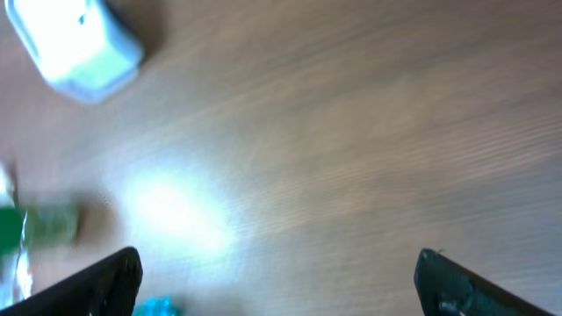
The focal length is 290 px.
Query: If you had to nudge the green lid seen at (12, 233) out of the gripper's reach, which direction, left or right, in the camera frame would you nudge it?
Result: Left
Query: In a NumPy image array indexed as img[row, col] with row 0 at the top, is the row index of the green lid seen at (12, 233) larger than that of the white barcode scanner seen at (86, 52)?
Result: Yes
